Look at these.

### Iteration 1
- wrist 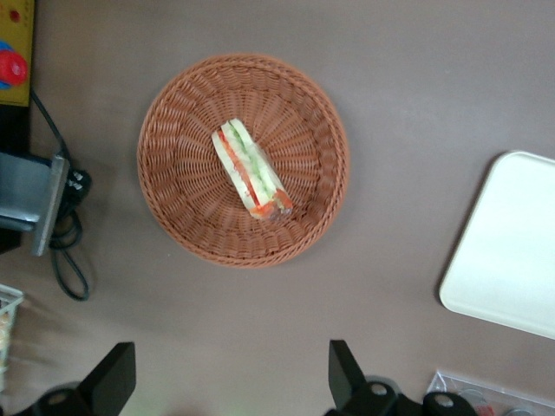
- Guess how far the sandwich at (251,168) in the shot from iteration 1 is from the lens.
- 42.2 cm.

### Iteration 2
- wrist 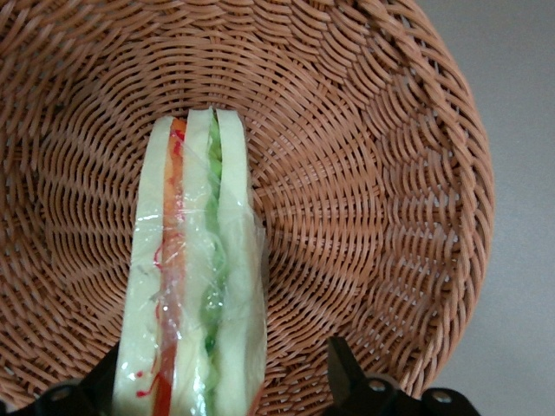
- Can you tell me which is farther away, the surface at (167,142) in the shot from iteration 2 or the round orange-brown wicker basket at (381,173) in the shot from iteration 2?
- The round orange-brown wicker basket at (381,173) in the shot from iteration 2.
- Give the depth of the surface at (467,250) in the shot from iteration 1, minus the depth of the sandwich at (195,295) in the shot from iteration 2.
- 40.7 cm.

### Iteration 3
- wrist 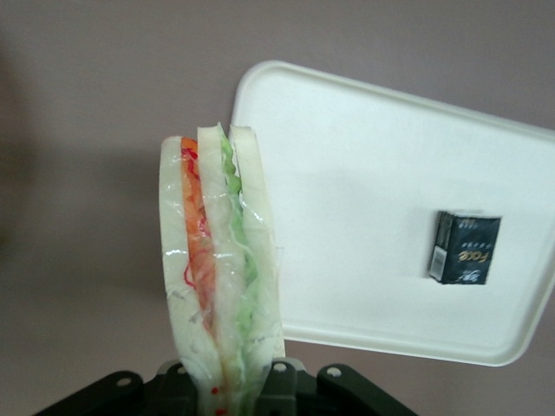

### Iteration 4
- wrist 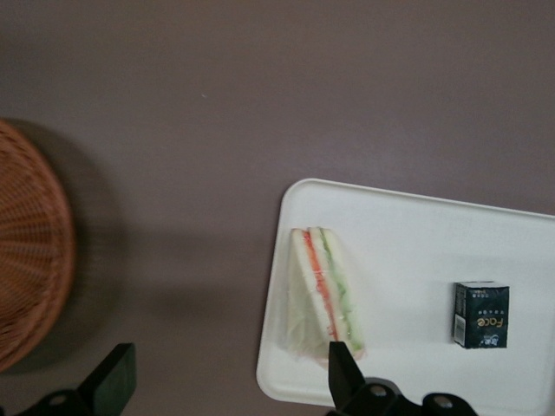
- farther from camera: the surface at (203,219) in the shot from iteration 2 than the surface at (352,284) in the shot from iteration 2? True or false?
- False.
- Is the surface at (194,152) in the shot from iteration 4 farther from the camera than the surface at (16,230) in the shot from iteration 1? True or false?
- False.
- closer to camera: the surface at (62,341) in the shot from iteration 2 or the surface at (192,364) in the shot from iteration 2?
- The surface at (192,364) in the shot from iteration 2.
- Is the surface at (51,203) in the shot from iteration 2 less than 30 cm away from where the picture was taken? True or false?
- True.
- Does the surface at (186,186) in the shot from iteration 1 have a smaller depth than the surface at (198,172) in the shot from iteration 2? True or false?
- False.
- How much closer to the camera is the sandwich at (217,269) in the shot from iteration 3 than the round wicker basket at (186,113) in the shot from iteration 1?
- 35.9 cm.
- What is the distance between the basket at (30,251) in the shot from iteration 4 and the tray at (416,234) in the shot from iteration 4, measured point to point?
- 44.3 cm.
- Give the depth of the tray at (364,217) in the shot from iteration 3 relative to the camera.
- 33.6 cm.
